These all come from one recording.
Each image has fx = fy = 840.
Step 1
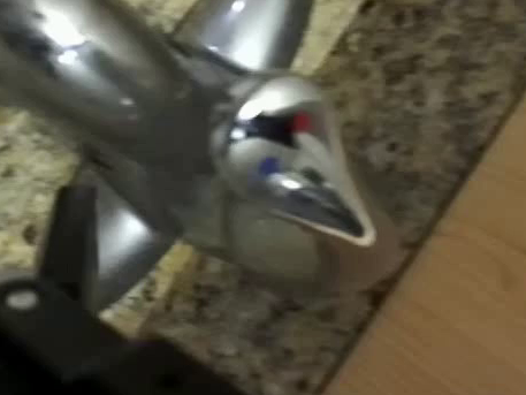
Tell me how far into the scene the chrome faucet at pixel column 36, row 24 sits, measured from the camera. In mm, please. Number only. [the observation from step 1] 162
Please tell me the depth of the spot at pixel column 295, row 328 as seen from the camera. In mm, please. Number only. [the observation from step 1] 296
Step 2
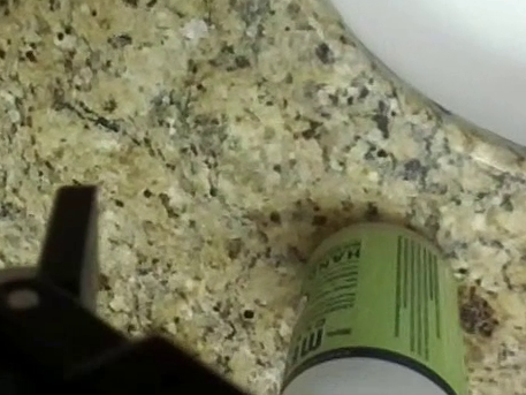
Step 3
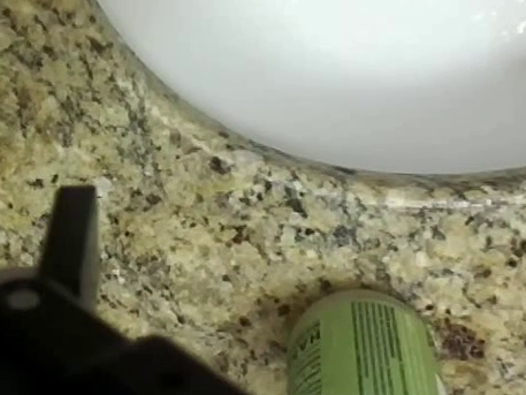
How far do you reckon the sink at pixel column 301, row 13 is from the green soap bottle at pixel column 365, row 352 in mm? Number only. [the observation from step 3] 199
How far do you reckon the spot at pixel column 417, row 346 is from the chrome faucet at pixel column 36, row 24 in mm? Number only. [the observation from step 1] 162
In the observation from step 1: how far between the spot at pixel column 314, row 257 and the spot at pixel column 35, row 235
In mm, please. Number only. 100
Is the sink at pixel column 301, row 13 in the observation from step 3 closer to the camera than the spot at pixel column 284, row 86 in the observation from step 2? No
